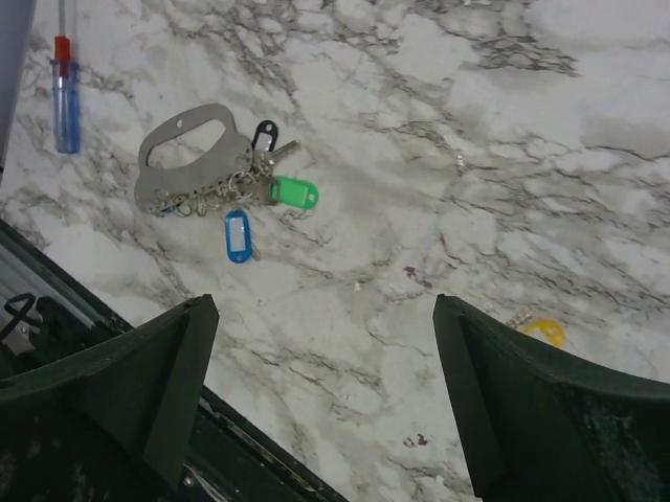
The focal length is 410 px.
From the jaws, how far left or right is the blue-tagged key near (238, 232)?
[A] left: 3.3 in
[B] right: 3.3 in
[A] left: 3.3 in
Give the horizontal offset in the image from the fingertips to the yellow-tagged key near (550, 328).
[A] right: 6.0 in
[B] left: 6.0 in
[A] right: 6.0 in
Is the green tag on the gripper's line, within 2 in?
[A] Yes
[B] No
[B] No
